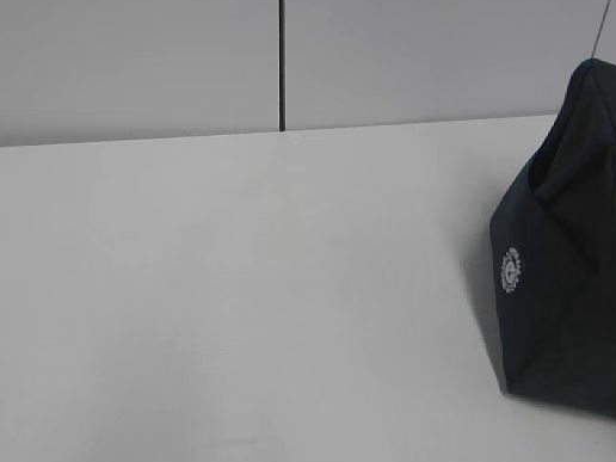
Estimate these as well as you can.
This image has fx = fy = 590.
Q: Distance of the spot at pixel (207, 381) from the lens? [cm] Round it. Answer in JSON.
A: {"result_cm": 43}
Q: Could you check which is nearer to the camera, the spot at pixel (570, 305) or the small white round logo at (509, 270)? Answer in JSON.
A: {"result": "spot at pixel (570, 305)"}
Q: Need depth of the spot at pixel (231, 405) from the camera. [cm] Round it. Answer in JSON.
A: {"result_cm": 42}
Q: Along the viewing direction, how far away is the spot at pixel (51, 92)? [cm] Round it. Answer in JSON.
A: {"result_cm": 65}
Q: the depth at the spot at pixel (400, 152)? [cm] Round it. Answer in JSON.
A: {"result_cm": 65}
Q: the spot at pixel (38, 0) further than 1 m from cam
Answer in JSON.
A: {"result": false}
